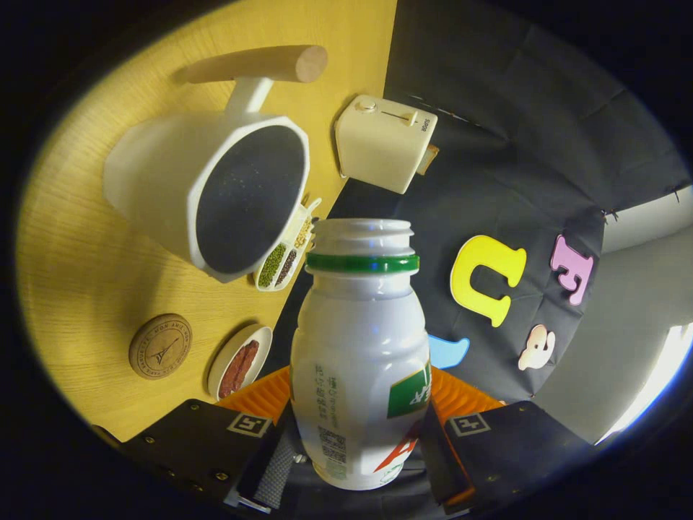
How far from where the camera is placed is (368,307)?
0.073 m

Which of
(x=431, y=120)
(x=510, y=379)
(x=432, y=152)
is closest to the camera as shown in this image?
(x=431, y=120)

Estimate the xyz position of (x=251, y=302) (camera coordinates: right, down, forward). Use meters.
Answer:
(-0.191, 0.096, 0.440)

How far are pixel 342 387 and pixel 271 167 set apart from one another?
121mm

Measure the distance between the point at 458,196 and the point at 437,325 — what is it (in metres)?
0.536

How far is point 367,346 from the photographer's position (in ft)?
0.228

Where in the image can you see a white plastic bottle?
(361,361)

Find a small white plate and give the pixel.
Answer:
(240, 368)

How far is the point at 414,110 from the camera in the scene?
1.351 ft

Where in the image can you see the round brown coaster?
[160,346]

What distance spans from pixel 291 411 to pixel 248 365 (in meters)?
0.469

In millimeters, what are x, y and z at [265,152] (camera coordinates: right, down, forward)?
(-41, -62, 102)

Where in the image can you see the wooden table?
(83,274)

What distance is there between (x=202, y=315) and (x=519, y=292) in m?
1.009

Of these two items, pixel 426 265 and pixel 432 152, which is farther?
pixel 426 265

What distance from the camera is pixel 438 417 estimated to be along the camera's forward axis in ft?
0.231

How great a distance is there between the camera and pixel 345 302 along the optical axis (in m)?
0.075

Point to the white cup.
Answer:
[213,191]

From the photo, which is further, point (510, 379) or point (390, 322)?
point (510, 379)

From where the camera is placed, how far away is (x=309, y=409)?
0.248 ft

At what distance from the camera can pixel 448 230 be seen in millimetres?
758

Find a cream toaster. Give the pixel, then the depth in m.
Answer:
(385, 142), 0.405 m

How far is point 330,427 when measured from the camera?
0.070m
